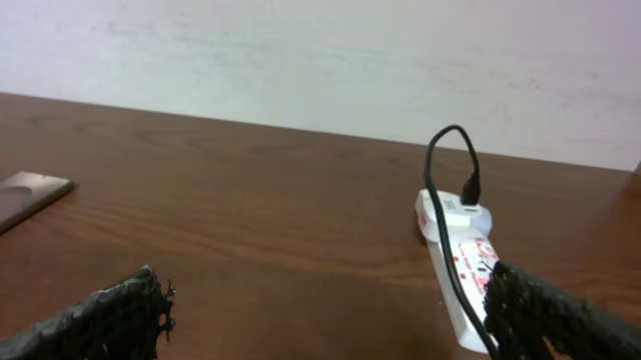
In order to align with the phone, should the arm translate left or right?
left
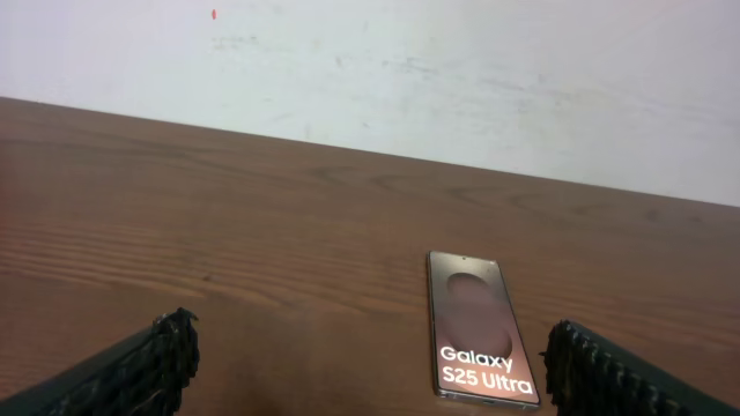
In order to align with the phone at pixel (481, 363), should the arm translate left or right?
right
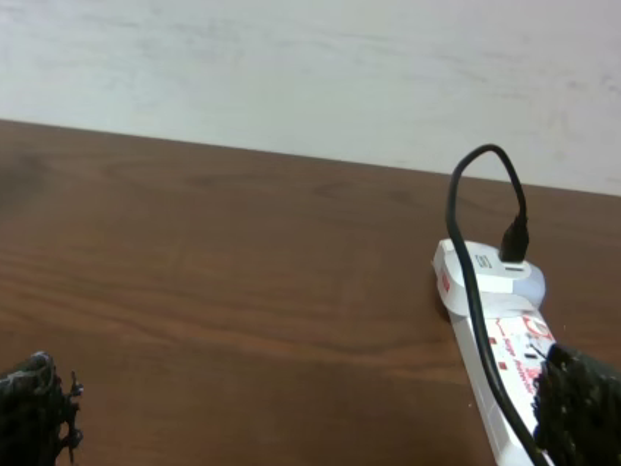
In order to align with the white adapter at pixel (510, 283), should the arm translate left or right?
right
